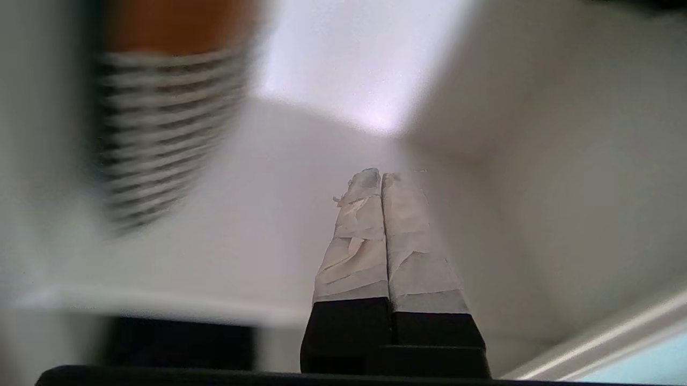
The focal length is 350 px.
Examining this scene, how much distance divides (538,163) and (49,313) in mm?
828

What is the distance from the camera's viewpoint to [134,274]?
356 mm

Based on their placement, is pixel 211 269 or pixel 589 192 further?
pixel 589 192

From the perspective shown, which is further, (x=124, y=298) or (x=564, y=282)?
(x=564, y=282)

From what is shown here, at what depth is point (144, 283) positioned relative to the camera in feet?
1.16

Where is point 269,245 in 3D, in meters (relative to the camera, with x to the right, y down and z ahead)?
(-0.099, 0.062, 0.447)

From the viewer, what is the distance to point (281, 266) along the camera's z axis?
43.5 cm

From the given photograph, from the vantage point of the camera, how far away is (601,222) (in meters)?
0.62

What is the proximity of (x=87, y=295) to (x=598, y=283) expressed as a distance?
74.9 centimetres

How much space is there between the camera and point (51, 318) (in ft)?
1.07

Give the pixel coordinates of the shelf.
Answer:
(257, 215)

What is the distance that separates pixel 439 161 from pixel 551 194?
245 millimetres

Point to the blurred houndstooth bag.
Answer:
(161,123)

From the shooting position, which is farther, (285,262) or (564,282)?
(564,282)

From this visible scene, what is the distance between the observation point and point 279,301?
40.2 centimetres

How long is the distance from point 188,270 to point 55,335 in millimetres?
134

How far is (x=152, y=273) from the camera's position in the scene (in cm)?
36.4

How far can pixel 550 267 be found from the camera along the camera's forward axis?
0.69 meters

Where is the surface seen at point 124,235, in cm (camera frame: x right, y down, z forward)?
(-24.3, 4.2, 37.8)
